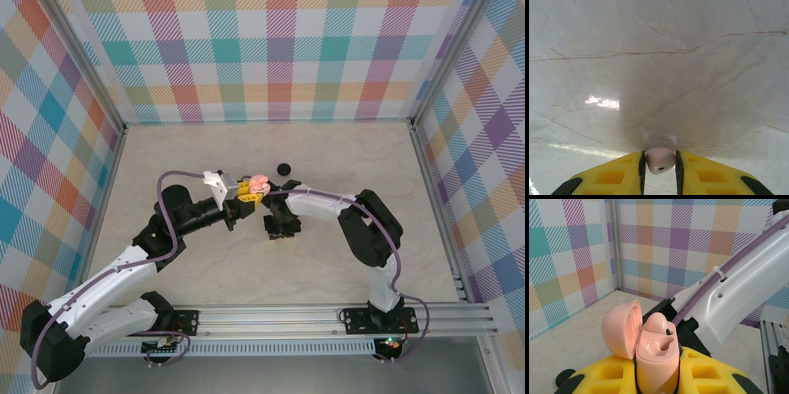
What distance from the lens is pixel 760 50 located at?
70 mm

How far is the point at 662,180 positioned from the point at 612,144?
4.1cm

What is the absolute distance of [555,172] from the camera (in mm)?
112

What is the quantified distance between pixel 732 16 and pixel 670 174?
0.09m

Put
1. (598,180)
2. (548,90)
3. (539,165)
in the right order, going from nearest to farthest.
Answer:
(598,180)
(548,90)
(539,165)

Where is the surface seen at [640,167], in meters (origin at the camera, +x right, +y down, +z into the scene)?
(-0.009, 0.033, 0.077)

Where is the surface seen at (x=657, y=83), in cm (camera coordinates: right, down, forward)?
(-0.1, -0.7, 8.0)

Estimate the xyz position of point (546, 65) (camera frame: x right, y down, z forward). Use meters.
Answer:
(-0.055, -0.016, 0.079)

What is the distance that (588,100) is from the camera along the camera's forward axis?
86 millimetres

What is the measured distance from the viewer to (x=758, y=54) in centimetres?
7.1

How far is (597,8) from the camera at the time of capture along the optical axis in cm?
6.7

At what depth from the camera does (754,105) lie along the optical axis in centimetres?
8.1

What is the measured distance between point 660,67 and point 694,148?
0.05 meters

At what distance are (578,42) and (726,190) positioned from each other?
84 mm

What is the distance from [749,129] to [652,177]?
66mm

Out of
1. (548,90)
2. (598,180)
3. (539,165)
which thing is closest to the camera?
(598,180)

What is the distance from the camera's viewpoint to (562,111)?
90mm

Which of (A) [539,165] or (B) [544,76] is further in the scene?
(A) [539,165]

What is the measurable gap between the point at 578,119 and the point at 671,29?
0.228ft

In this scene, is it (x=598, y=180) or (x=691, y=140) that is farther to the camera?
(x=691, y=140)

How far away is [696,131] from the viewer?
3.53 inches

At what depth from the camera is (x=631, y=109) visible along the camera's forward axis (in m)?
0.09
